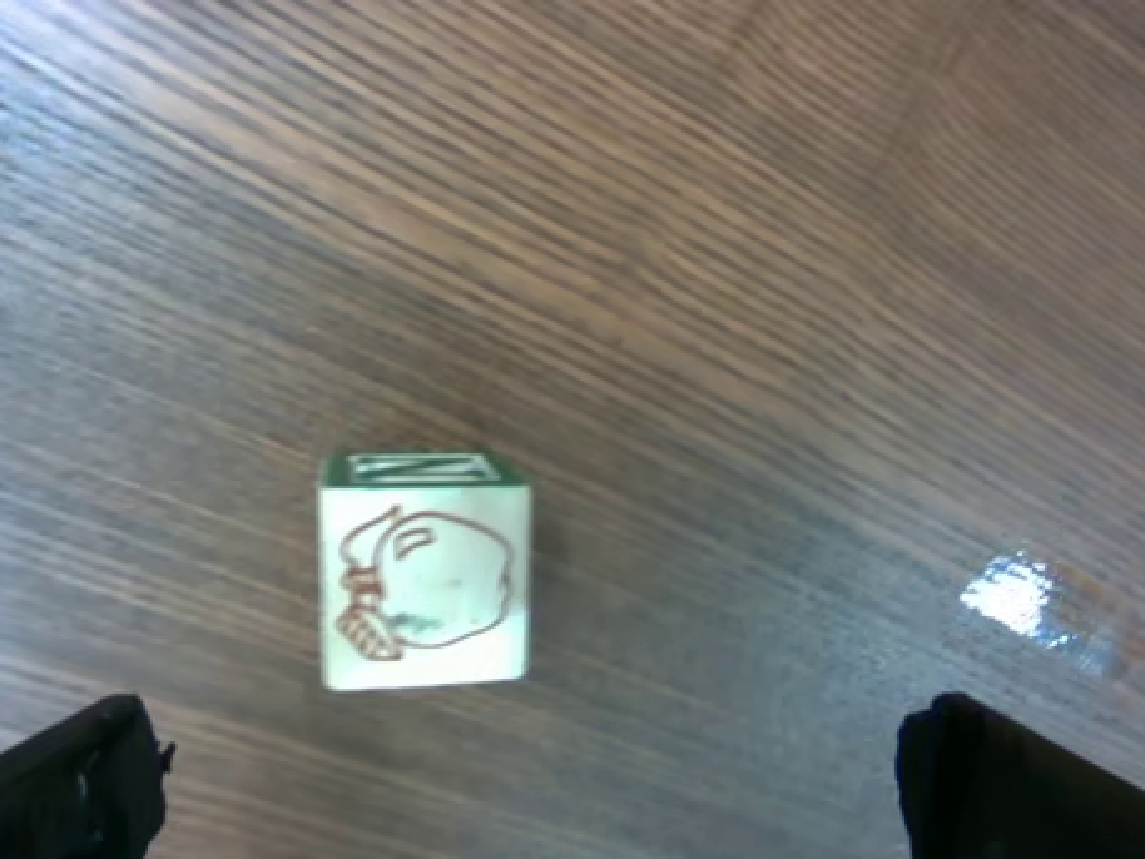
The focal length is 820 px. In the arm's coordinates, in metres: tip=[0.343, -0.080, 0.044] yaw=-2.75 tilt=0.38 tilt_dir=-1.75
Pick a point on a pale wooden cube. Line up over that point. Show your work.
Pale wooden cube: at (422, 509)
Where the gripper would land: (497, 654)
Offset right in the picture: about -0.011 m
Offset up in the picture: about 0.023 m
Picture right, in the arm's axes = (cos(yaw), sin(yaw)) = (cos(-2.75), sin(-2.75)) = (-0.924, -0.382)
Picture up, in the arm's axes = (-sin(yaw), cos(yaw)) = (0.382, -0.924)
Move = offset right * picture right + offset up * picture up = -0.011 * (-0.924, -0.382) + 0.023 * (0.382, -0.924) = (0.019, -0.017) m
New position = tip + move = (0.343, -0.080) + (0.019, -0.017) = (0.362, -0.097) m
Distance to move = sqrt(0.019^2 + (-0.017)^2) = 0.025 m
Lined up before moving (within 0.02 m)? 0.025 >= 0.02, so no
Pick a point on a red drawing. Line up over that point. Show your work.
Red drawing: at (427, 577)
Where the gripper would land: (497, 654)
Offset right in the picture: about -0.010 m
Offset up in the picture: about 0.013 m
Picture right, in the arm's axes = (cos(yaw), sin(yaw)) = (cos(-2.75), sin(-2.75)) = (-0.924, -0.382)
Picture up, in the arm's axes = (-sin(yaw), cos(yaw)) = (0.382, -0.924)
Move = offset right * picture right + offset up * picture up = -0.010 * (-0.924, -0.382) + 0.013 * (0.382, -0.924) = (0.014, -0.008) m
New position = tip + move = (0.343, -0.080) + (0.014, -0.008) = (0.357, -0.088) m
Distance to move = sqrt(0.014^2 + (-0.008)^2) = 0.016 m
Lined up before moving (within 0.02 m)? 0.016 < 0.02, so yes
